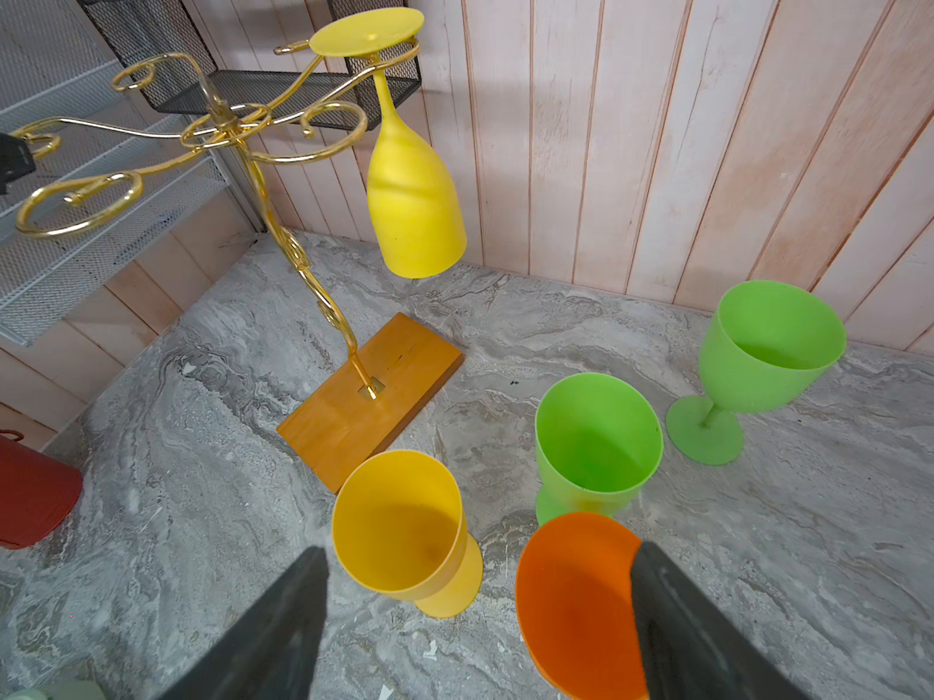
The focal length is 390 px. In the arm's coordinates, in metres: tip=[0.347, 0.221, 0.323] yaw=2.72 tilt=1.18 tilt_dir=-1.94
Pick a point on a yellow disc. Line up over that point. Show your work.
Yellow disc: pixel (373, 30)
Going straight down, the gripper lands at: (529, 665)
Gap right in the image ≈ -0.063 m
Gap up in the image ≈ 0.287 m
Image right, in the arm's axes = (cos(yaw), sin(yaw)) = (cos(2.72), sin(2.72)) = (-0.912, 0.409)
Image up, in the arm's axes = (-sin(yaw), cos(yaw)) = (-0.409, -0.912)
Move = gap right * image right + gap up * image up = -0.063 * (-0.912, 0.409) + 0.287 * (-0.409, -0.912) = (-0.060, -0.288) m
Goal = tip + move = (0.347, 0.221) + (-0.060, -0.288) = (0.287, -0.067) m
Distance to move = sqrt((-0.060)^2 + (-0.288)^2) = 0.294 m
Lined up before the move (within 0.02 m)? 0.294 >= 0.02, so no
